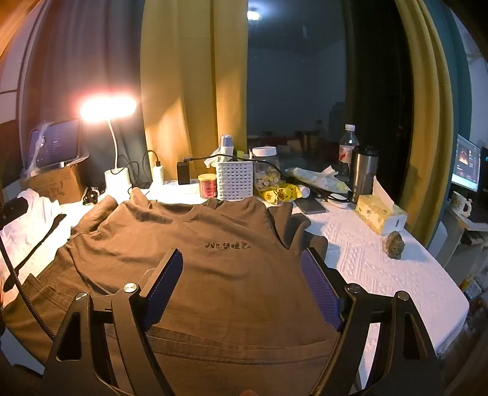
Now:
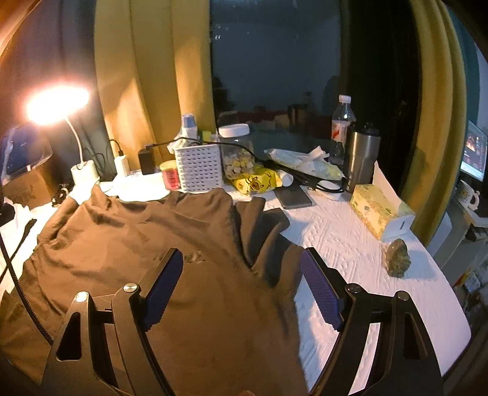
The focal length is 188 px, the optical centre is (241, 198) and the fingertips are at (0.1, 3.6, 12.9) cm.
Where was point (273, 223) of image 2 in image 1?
[300, 221]
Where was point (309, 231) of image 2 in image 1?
[325, 228]
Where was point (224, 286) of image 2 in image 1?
[269, 263]
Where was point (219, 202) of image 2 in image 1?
[254, 207]
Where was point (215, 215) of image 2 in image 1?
[252, 216]
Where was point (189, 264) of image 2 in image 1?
[238, 250]
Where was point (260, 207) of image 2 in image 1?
[290, 210]
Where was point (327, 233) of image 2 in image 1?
[340, 230]
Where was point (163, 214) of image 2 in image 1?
[209, 214]
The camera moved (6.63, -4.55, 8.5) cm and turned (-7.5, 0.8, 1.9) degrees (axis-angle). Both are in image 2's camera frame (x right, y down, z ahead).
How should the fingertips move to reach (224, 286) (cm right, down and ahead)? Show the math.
Same point in image 1: (269, 263)
Lens distortion: too large to triangulate
Estimated depth ≈ 21.8 cm
Right of the camera ≈ -2.2 cm
Down from the camera ≈ 11.1 cm
From the fingertips = (right, down, depth) − fingertips = (-2.2, 11.1, 21.8) − (0.1, 3.6, 12.9) = (-2.3, 7.5, 8.9) cm
Between the fingers? no
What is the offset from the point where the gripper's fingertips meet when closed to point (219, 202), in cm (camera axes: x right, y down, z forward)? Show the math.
Same point in image 1: (254, 207)
Lens distortion: small
Corrected for the turn = (254, 207) rotated by (7.5, -0.8, -1.9) degrees = (251, 182)
Shift in x = 251 − 219 = 32 px
Pixels from centre = 251 − 241 = 10 px
Depth = (focal length × move right − pixels from centre × move ahead) / shift = (188 × 6.63 − 10 × 8.5) / 32 = (1246.44 − 85) / 32 = 1161.44 / 32 = 36.3 cm
Right of the camera = (x − centre x) × depth / focal length = (219 − 241) × 36.3 / 188 = -4.2 cm
Down from the camera = (y − centre y) × depth / focal length = (202 − 198) × 36.3 / 188 = 0.8 cm
From the fingertips = (right, down, depth) − fingertips = (-4.2, 0.8, 36.3) − (0.1, 3.6, 12.9) = (-4.3, -2.8, 23.4) cm
Between the fingers? no
